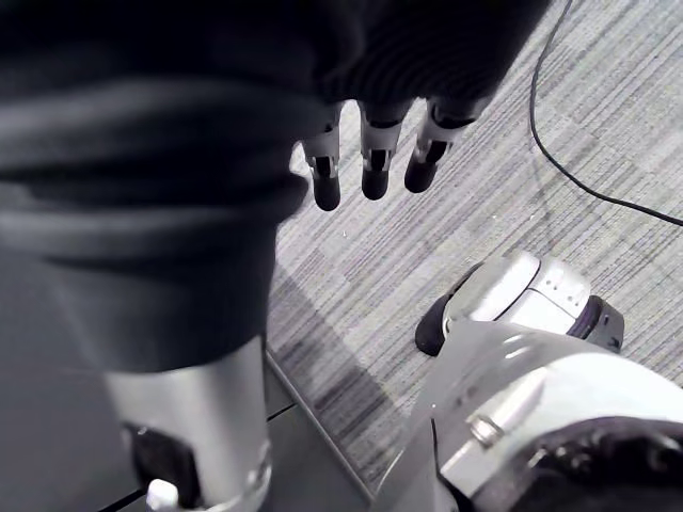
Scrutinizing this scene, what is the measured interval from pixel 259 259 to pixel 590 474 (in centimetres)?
9.9

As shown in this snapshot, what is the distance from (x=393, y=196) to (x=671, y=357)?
52.5cm

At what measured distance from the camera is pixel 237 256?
0.063m

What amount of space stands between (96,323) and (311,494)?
1.113 ft

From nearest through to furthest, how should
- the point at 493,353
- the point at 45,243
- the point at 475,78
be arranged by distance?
the point at 45,243 → the point at 475,78 → the point at 493,353

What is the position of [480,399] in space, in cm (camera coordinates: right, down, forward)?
(5.3, 4.7, 11.5)

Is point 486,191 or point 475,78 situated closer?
point 475,78

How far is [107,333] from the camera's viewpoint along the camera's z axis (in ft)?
0.200

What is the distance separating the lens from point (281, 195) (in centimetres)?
6.2

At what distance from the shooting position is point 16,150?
0.045 meters

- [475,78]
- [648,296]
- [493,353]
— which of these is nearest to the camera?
[475,78]

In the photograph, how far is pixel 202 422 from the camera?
0.240ft

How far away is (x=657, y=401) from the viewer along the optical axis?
90 millimetres

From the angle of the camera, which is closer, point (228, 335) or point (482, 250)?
point (228, 335)

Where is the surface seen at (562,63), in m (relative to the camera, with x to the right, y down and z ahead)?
(0.412, -0.367, 0.569)

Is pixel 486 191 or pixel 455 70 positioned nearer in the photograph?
pixel 455 70

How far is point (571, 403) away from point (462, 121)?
0.102 meters

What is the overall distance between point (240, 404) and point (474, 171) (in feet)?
2.120

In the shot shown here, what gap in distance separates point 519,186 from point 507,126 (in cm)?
11.5

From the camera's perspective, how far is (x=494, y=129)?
0.603 metres

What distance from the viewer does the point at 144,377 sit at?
6.6 centimetres

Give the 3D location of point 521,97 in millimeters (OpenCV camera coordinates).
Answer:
(348, -315, 591)

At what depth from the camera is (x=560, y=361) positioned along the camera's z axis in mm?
107
